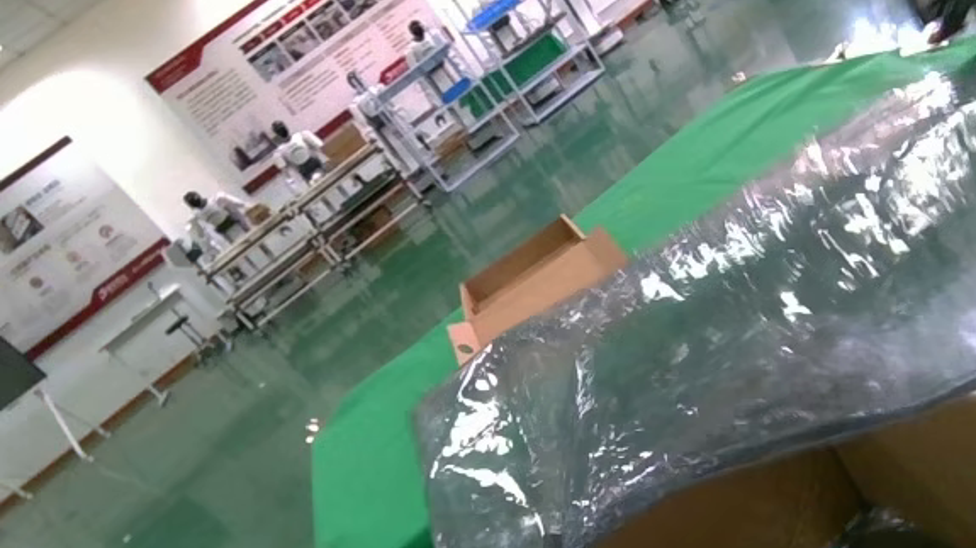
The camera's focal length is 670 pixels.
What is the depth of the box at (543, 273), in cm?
106.3
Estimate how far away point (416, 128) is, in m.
7.113
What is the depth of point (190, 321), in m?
7.320
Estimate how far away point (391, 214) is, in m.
7.002
